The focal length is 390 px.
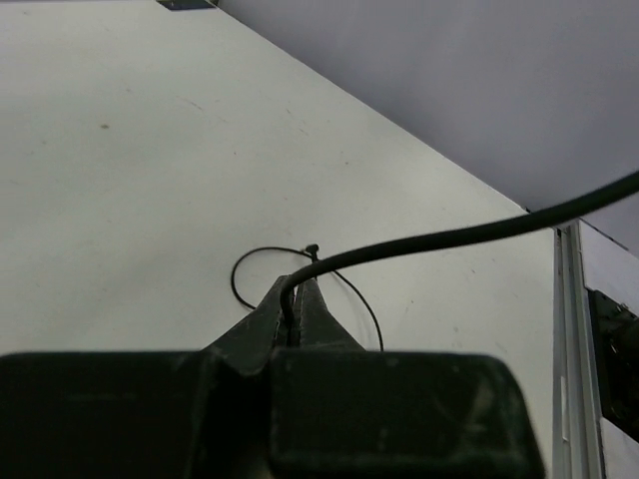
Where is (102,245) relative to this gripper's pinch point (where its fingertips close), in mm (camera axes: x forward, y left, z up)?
(131, 146, 15)

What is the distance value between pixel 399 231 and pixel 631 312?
342 millimetres

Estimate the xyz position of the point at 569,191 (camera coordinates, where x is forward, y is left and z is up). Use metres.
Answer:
(0.633, -0.420, 0.085)

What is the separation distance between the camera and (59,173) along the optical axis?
1.010 feet

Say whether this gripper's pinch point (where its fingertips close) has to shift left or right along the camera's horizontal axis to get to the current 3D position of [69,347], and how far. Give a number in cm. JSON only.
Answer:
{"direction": "left", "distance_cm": 13.7}

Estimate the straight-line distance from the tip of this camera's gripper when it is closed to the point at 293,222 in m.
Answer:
0.233

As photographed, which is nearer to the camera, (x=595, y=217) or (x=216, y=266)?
(x=216, y=266)

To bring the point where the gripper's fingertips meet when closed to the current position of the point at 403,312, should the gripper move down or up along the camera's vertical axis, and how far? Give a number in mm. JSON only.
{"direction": "down", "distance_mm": 46}

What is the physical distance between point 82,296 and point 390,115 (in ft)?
1.924

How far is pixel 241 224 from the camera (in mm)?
350

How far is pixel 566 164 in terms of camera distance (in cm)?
61.4

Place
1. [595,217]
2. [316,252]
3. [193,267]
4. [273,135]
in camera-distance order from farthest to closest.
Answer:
[595,217] → [273,135] → [316,252] → [193,267]

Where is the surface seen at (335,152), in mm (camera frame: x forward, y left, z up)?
(499, -30, 116)

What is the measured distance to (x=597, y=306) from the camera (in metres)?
0.478

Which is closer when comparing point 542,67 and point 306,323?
point 306,323

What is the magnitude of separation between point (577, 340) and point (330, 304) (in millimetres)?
305

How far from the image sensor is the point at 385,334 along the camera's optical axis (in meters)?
0.330

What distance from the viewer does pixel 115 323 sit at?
248mm

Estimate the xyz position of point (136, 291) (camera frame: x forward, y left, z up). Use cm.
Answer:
(26.8, 12.1, -3.3)

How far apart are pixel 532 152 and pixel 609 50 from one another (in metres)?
0.159

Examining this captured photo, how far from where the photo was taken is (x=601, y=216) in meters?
0.637

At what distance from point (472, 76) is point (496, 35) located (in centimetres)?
6.2

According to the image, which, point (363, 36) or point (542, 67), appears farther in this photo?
point (363, 36)

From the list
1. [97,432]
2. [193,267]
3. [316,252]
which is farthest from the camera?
[316,252]

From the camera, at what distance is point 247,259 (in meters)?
0.325

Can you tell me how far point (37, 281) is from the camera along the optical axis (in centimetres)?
24.5

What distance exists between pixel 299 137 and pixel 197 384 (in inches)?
18.64
